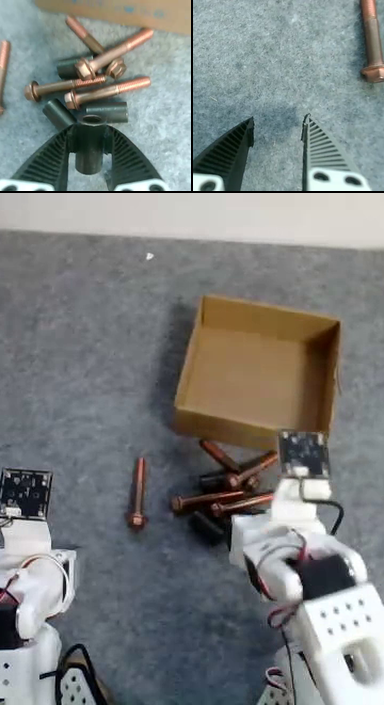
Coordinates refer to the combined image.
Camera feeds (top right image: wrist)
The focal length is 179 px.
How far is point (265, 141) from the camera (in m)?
0.134
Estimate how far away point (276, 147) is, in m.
0.133
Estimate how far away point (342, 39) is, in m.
0.137
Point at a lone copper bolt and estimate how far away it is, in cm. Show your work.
Location: (373, 40)
Edge pixels: (375, 9), (376, 82)
Size in the image = sqrt((376 - 375)**2 + (82 - 9)**2) = 73 px
Real size ~ 5.5 cm
Depth = focal length * real size / size in the image = 179 * 5.5 / 73 = 13.5 cm
